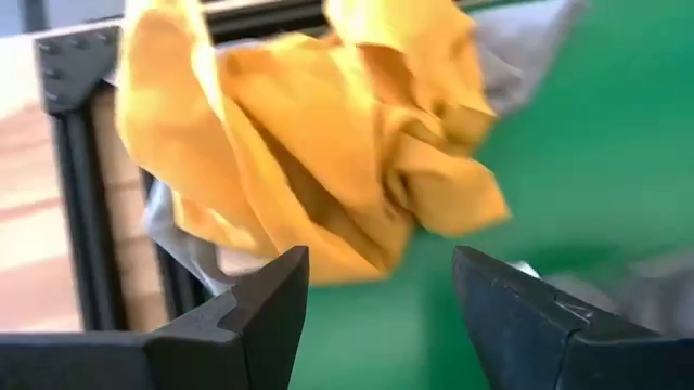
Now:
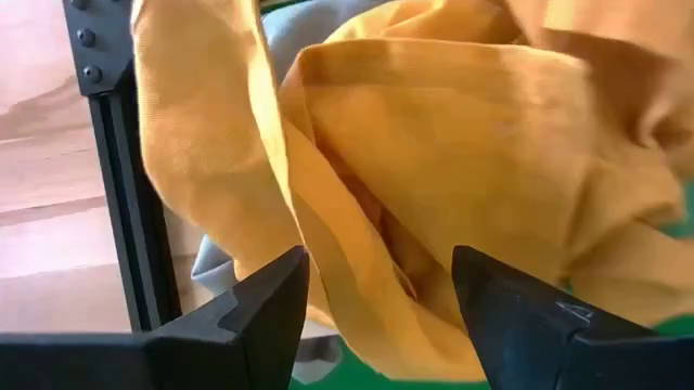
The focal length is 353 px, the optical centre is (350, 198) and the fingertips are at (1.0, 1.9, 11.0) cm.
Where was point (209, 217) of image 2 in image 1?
[163, 160]
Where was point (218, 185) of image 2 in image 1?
[171, 138]
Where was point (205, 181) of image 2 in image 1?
[165, 136]
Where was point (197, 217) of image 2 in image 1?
[158, 160]
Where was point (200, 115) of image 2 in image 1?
[163, 94]
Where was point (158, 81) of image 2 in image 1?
[136, 73]
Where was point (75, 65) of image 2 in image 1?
[43, 92]
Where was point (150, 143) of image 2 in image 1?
[128, 113]
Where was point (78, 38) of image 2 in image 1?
[48, 73]
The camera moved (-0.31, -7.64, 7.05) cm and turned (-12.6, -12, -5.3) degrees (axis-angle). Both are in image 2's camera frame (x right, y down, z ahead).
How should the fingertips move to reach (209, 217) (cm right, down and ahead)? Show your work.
Match in image 1: (163, 160)
Lens distortion: small
With the camera's turn undone = (163, 160) rotated by (12.6, 12, 5.3) degrees = (250, 71)
Shift in y = 71 - 217 = -146 px
Pixels from centre = 71 - 198 = -127 px
Depth = (focal length * move down - pixels from centre * move ahead) / shift = (353 * (-7.64) - (-127) * 7.05) / (-146) = (-2696.92 - (-895.35)) / (-146) = -1801.57 / (-146) = 12.3 cm
Right of the camera = (x - centre x) * depth / focal length = (209 - 350) * 12.3 / 353 = -4.9 cm
Down from the camera = (y - centre y) * depth / focal length = (217 - 198) * 12.3 / 353 = 0.7 cm
Offset = (right, down, depth) - fingertips = (-4.9, 0.7, 12.3) - (1.0, 1.9, 11.0) = (-5.9, -1.2, 1.3) cm
Between the fingers? no
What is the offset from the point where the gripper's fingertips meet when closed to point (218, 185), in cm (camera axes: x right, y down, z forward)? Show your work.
Match in image 1: (171, 138)
Lens distortion: small
With the camera's turn undone = (171, 138) rotated by (12.6, 12, 5.3) degrees = (257, 49)
Shift in y = 49 - 185 = -136 px
Pixels from centre = 49 - 198 = -149 px
Depth = (focal length * move down - pixels from centre * move ahead) / shift = (353 * (-7.64) - (-149) * 7.05) / (-136) = (-2696.92 - (-1050.45)) / (-136) = -1646.47 / (-136) = 12.1 cm
Right of the camera = (x - centre x) * depth / focal length = (218 - 350) * 12.1 / 353 = -4.5 cm
Down from the camera = (y - centre y) * depth / focal length = (185 - 198) * 12.1 / 353 = -0.4 cm
Offset = (right, down, depth) - fingertips = (-4.5, -0.4, 12.1) - (1.0, 1.9, 11.0) = (-5.5, -2.3, 1.1) cm
Between the fingers? no
